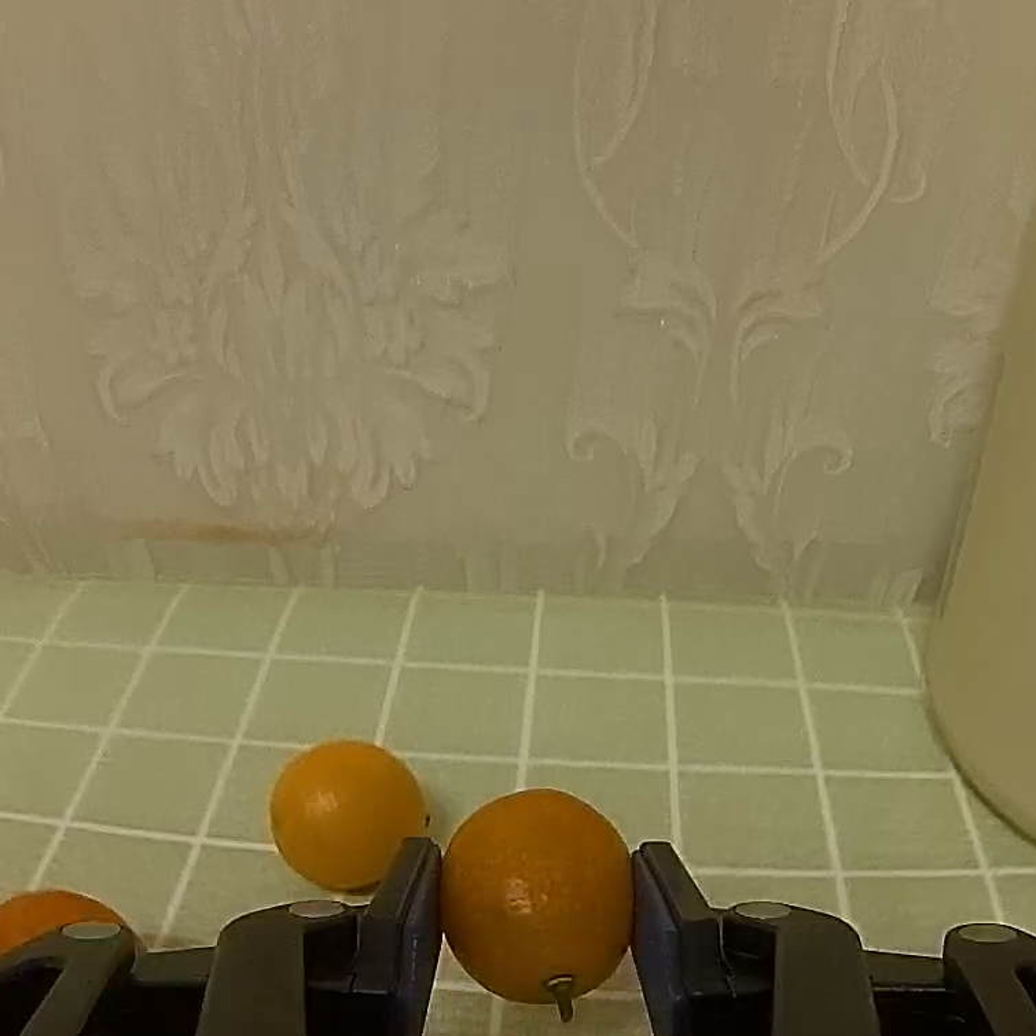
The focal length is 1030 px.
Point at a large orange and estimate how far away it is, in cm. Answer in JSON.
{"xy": [535, 888], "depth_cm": 13.0}
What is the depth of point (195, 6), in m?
0.241
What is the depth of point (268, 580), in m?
0.347
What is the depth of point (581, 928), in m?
0.129
